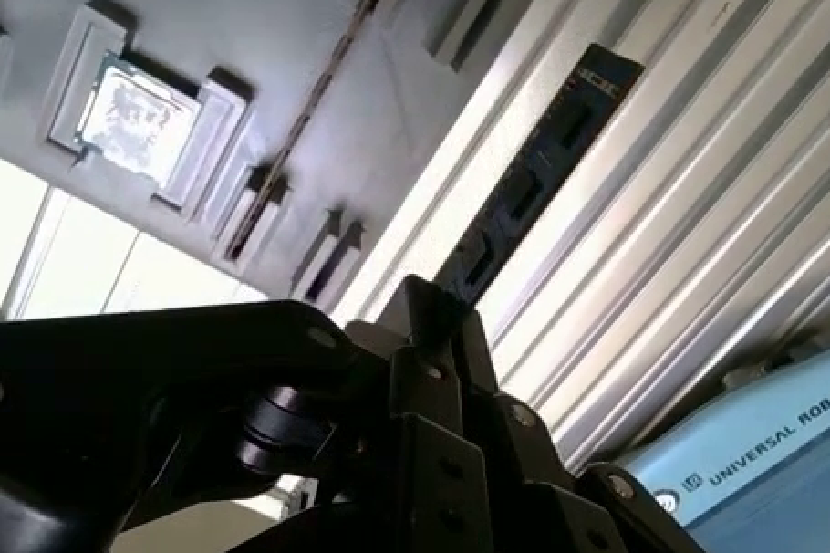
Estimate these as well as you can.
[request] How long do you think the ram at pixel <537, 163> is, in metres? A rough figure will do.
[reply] Maybe 0.05 metres.
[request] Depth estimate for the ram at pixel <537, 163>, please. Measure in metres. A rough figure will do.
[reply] The depth is 0.14 metres.
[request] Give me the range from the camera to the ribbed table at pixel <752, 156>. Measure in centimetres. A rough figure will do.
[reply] 30 centimetres.
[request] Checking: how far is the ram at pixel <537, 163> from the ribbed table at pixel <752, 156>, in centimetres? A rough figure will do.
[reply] They're about 21 centimetres apart.
